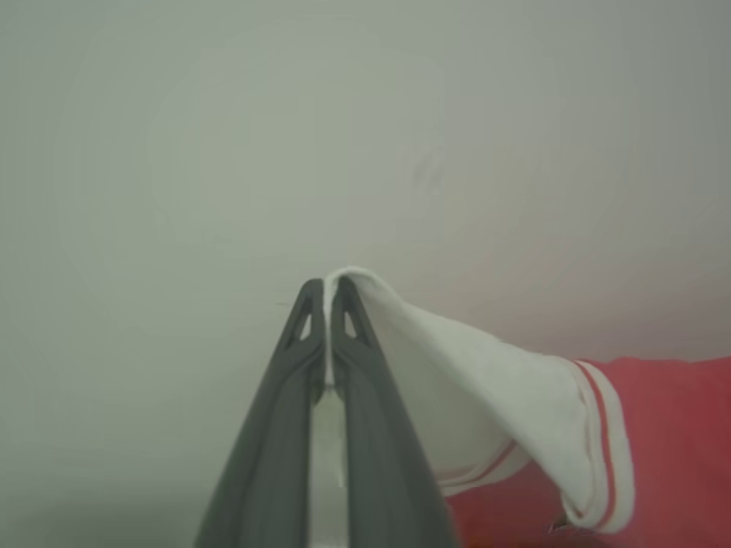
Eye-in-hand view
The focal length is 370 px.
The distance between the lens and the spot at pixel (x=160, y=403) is 13.7 in.
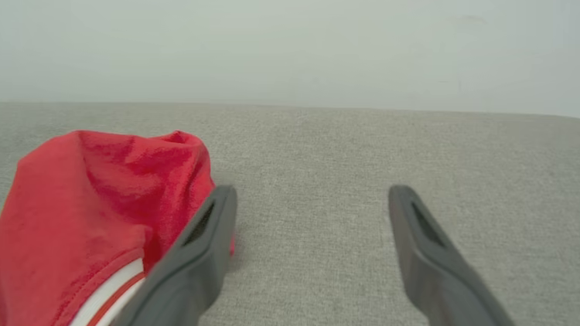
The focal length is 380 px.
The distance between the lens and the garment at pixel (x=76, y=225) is 7.3 in.
